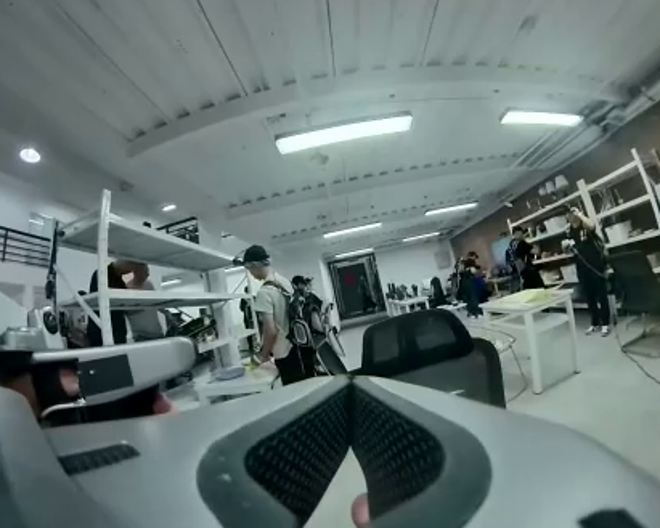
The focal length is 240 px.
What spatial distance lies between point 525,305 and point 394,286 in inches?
150.74

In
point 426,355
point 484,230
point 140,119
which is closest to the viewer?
point 426,355

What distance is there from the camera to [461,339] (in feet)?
2.140

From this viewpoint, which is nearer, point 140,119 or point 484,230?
point 140,119

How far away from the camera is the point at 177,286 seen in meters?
6.245

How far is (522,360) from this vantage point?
7.172 ft

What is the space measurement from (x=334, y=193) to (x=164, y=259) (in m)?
2.487

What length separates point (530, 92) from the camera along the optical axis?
1807mm

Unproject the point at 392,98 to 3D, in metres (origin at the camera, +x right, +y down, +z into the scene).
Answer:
(0.573, -1.572, 1.970)

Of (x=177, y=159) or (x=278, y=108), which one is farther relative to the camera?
(x=177, y=159)

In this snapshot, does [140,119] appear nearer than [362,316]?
Yes

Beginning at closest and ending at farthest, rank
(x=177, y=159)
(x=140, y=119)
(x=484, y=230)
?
1. (x=140, y=119)
2. (x=177, y=159)
3. (x=484, y=230)

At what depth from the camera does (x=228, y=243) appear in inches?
200.44

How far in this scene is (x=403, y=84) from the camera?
5.265 ft

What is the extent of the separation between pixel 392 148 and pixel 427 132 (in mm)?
498

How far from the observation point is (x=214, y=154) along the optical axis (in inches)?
95.54

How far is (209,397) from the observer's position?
1.563 m

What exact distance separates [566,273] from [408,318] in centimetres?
420.9

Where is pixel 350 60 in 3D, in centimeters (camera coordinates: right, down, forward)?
(13.6, -158.4, 153.3)

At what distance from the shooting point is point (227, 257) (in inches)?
104.55

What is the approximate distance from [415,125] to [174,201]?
3115mm

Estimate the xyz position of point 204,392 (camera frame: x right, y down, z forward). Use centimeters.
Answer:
(-91.2, 92.4, 154.7)

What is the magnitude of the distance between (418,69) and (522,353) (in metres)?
3.255
